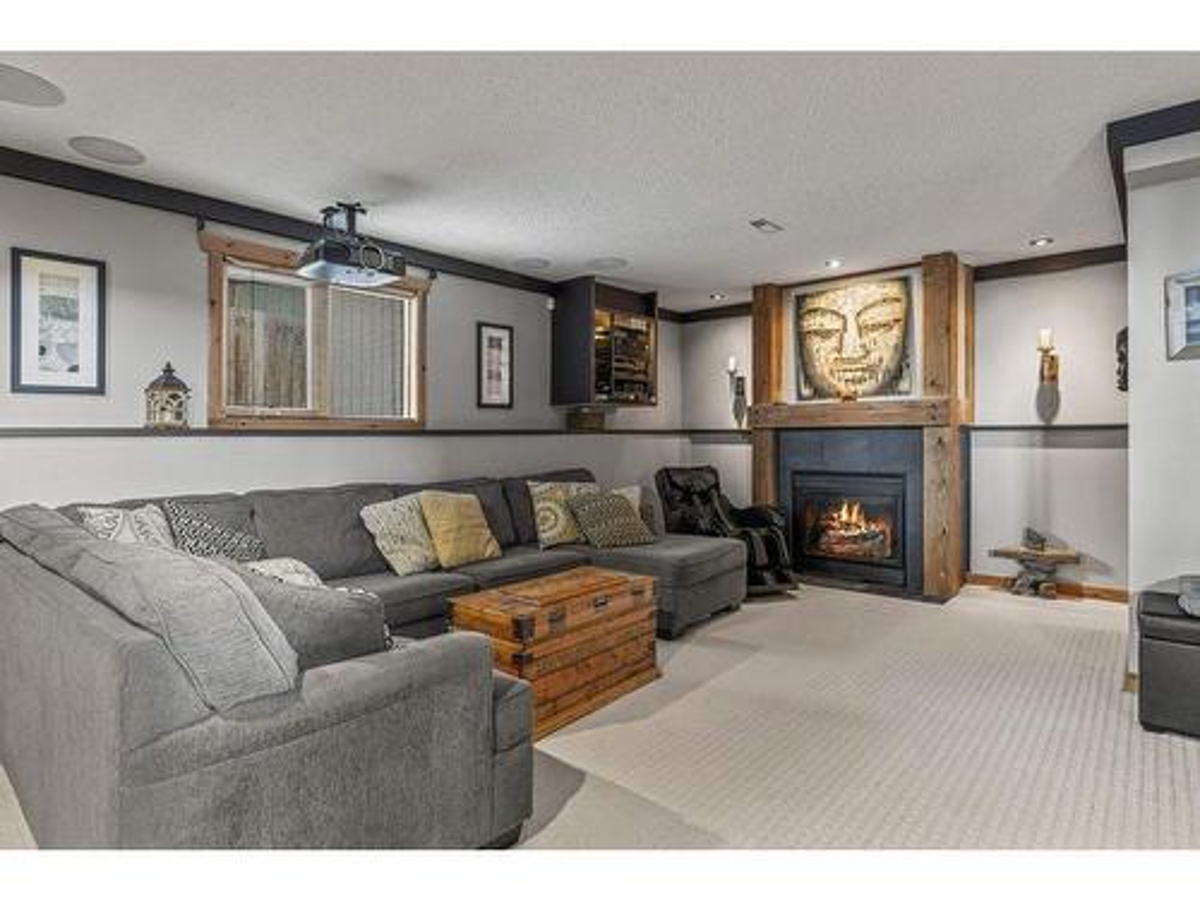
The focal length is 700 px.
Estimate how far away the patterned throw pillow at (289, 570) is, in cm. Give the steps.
Edge pixels: (243, 564), (325, 585)
True span ≈ 35.3 cm
Apparent span = √((325 - 243)² + (585 - 564)²) = 85 px
Depth = focal length × true span / apparent span = 700 × 35.3 / 85 = 290.7 cm
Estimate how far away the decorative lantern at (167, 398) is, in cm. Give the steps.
Edge pixels: (166, 361), (166, 428)
True span ≈ 34.0 cm
Apparent span = 428 - 361 = 67 px
Depth = focal length × true span / apparent span = 700 × 34.0 / 67 = 355.2 cm
